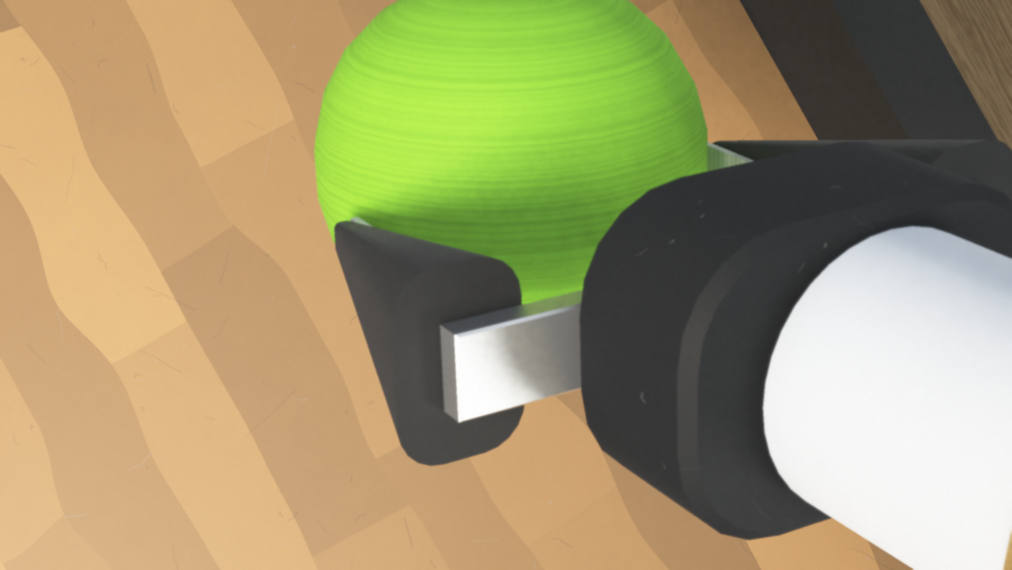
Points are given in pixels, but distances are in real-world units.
Operator: Quick check: how far is pixel (981, 82) from pixel (620, 423)? Tell me briefly.
Robot: The real-world distance between pixel (981, 82) and pixel (620, 423) is approximately 1.280m.
Operator: Check: pixel (906, 559) nearer than 0.1m to camera?
Robot: No
Operator: i need the depth for pixel (489, 356)
Tell me briefly.
Robot: Pixel (489, 356) appears at a camera distance of 0.310m.
Operator: Is the separation between pixel (981, 82) and the camera under 1m?
Robot: No
Operator: If I'm looking through this camera, how far away is pixel (776, 260)? Tell me briefly.
Robot: Looking through the camera, pixel (776, 260) is about 0.291m away.
Operator: Which is the more distant of pixel (786, 240) and pixel (413, 503)? Answer in a sentence.
Robot: Seen from the camera, of pixel (786, 240) and pixel (413, 503) the further one is pixel (413, 503).
Operator: Checking: how far is pixel (786, 240) from pixel (776, 260)? Answer in a sentence.
Robot: The vector from pixel (786, 240) to pixel (776, 260) has a length of 0.003m.
Operator: Roughly how far is pixel (906, 559) from pixel (489, 356) in the actual scene? Answer in a sentence.
Robot: The actual distance between pixel (906, 559) and pixel (489, 356) is close to 0.074m.
